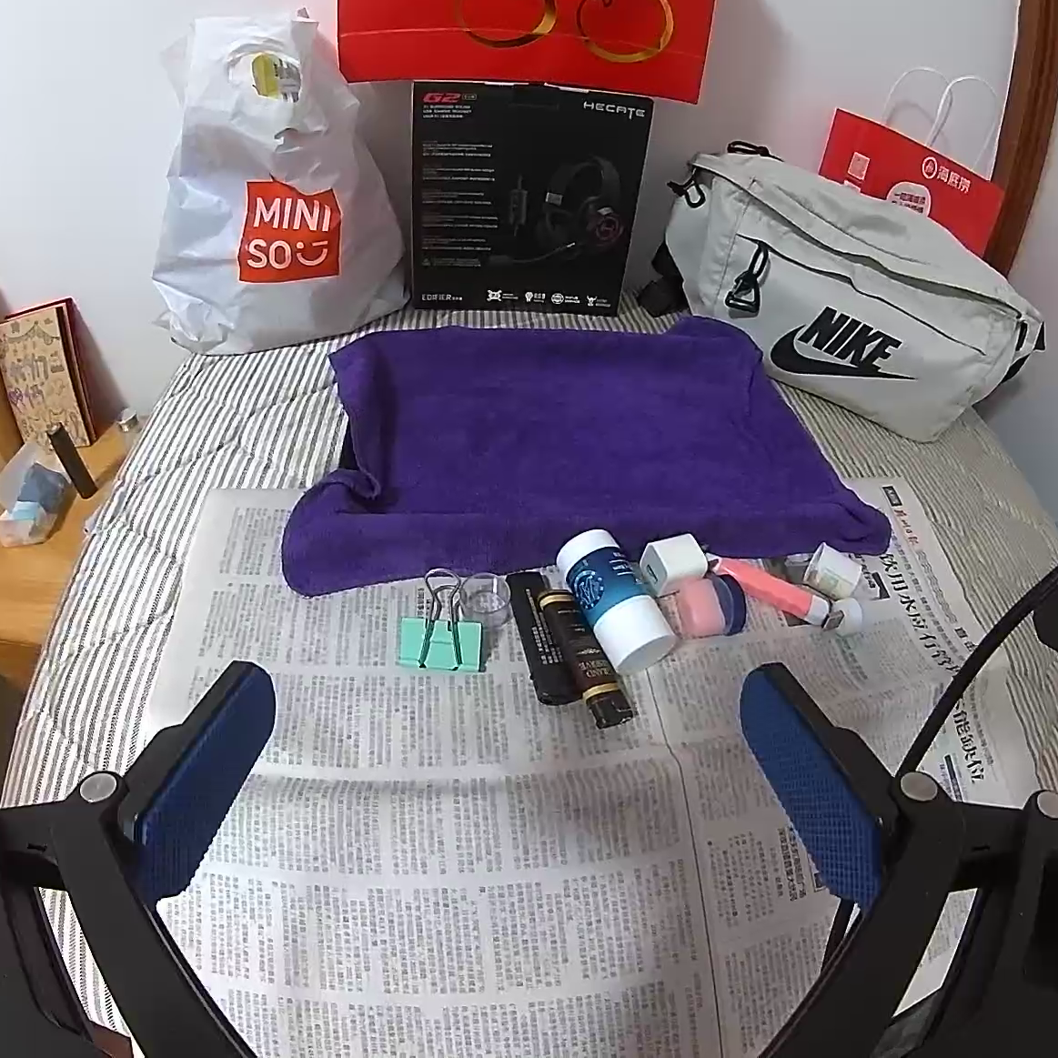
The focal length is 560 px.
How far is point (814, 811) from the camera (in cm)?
7.2
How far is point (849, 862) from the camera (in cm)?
5.9
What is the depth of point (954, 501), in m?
0.39
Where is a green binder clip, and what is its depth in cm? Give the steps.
Pixel: (443, 645)
Endpoints: (400, 619), (474, 621)
Size in the image = √((474 - 400)² + (621 - 619)²) = 74 px
Physical size ≈ 3.8 cm
Depth = focal length × physical size / size in the image = 560 × 3.8 / 74 = 28.8 cm
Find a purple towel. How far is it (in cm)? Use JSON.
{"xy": [488, 448], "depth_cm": 39.0}
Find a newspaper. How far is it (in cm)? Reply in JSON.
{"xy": [438, 867], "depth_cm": 20.4}
